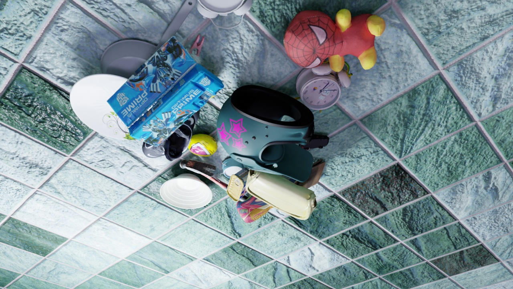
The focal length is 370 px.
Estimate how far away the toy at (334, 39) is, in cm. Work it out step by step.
Edge pixels: (283, 39), (376, 50)
Real size: about 20.8 cm
Size in pixels = sqrt((376 - 283)^2 + (50 - 39)^2) = 94 px
Depth = focal length * real size / size in pixels = 370 * 20.8 / 94 = 81.9 cm
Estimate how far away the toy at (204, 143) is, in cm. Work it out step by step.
Edge pixels: (188, 146), (217, 146)
Real size: about 8.9 cm
Size in pixels = 217 - 188 = 29 px
Depth = focal length * real size / size in pixels = 370 * 8.9 / 29 = 113.6 cm
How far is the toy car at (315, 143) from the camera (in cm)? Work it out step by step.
Edge pixels: (299, 144), (329, 141)
Real size: about 9.0 cm
Size in pixels = sqrt((329 - 299)^2 + (144 - 141)^2) = 30 px
Depth = focal length * real size / size in pixels = 370 * 9.0 / 30 = 111.0 cm
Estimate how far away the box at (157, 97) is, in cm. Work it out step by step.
Edge pixels: (128, 137), (201, 65)
Real size: about 24.1 cm
Size in pixels = sqrt((201 - 128)^2 + (137 - 65)^2) = 103 px
Depth = focal length * real size / size in pixels = 370 * 24.1 / 103 = 86.6 cm
